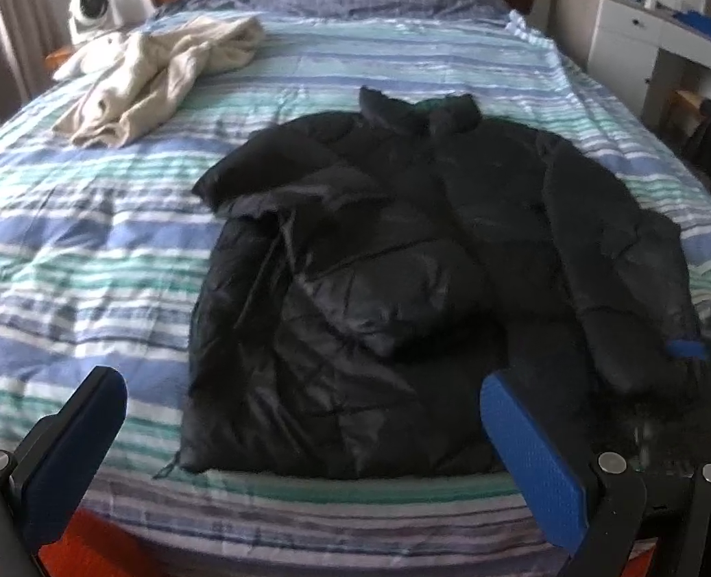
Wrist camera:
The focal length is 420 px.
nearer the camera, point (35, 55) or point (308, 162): Point (308, 162)
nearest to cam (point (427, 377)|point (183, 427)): Point (183, 427)
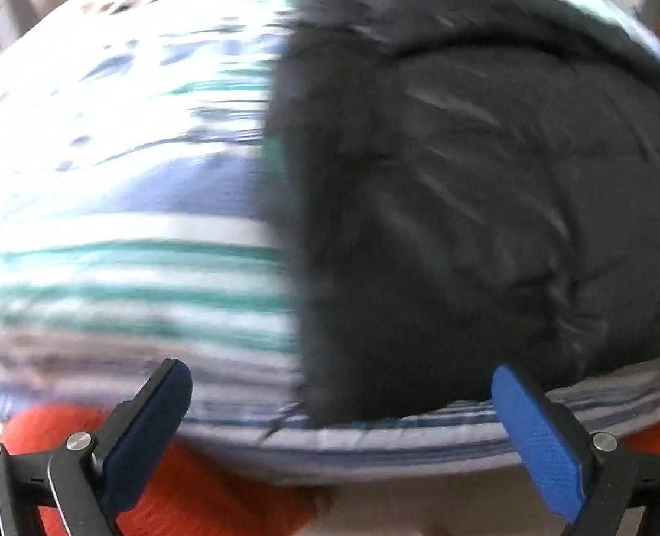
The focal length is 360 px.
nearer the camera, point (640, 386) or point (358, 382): Point (358, 382)
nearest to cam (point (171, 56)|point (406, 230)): Point (406, 230)
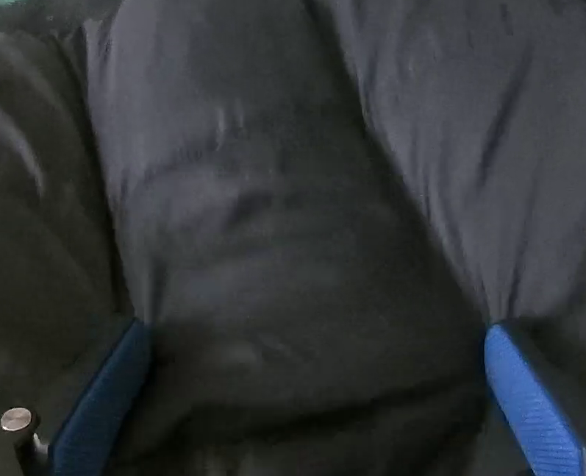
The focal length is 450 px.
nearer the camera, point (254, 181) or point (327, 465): Point (327, 465)
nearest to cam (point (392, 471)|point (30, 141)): Point (392, 471)
